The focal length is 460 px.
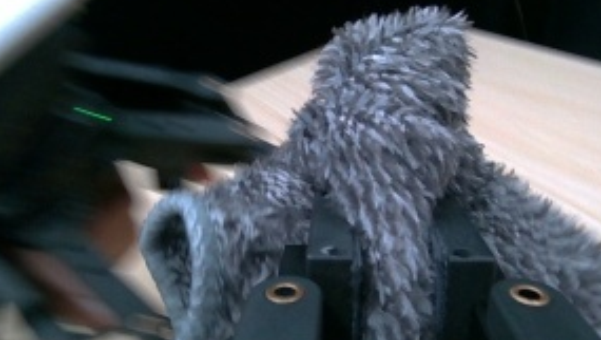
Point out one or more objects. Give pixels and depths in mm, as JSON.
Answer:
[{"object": "grey fuzzy cloth", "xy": [395, 176], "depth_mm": 82}]

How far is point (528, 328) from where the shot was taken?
0.058 meters

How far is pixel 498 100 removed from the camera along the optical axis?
0.441m

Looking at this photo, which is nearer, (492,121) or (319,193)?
(319,193)

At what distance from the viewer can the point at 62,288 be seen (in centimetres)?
13.6

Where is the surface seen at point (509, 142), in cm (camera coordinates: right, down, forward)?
(17.9, -2.4, 38.1)

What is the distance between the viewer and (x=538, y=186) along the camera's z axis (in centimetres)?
33.2

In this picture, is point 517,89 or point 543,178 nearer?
point 543,178

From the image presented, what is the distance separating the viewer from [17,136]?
149 mm

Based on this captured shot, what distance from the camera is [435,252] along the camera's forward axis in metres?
0.077

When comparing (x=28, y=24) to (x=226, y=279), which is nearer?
(x=226, y=279)

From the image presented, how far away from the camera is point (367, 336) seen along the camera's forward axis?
0.245ft

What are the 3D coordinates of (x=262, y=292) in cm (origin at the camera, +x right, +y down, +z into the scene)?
(-0.6, 1.9, 7.0)

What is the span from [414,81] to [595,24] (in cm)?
175.8

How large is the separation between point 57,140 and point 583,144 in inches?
14.78

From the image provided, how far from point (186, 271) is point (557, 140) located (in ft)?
1.213

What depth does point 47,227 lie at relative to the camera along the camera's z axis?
146 mm

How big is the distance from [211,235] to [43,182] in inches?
3.48
